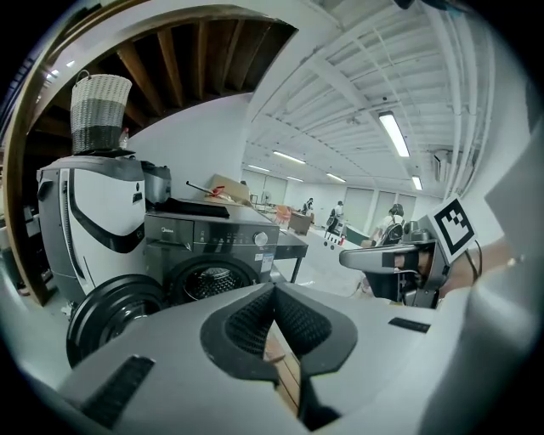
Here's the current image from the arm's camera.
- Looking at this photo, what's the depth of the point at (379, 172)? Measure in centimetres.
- 343.7 centimetres.
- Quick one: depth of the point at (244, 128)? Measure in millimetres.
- 1770 millimetres.
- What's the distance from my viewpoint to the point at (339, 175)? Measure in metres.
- 4.912 metres.
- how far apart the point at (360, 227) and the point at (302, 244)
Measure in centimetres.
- 507.2 centimetres.
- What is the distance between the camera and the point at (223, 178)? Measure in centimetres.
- 174.3 centimetres.
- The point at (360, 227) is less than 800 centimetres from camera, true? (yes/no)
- Yes.
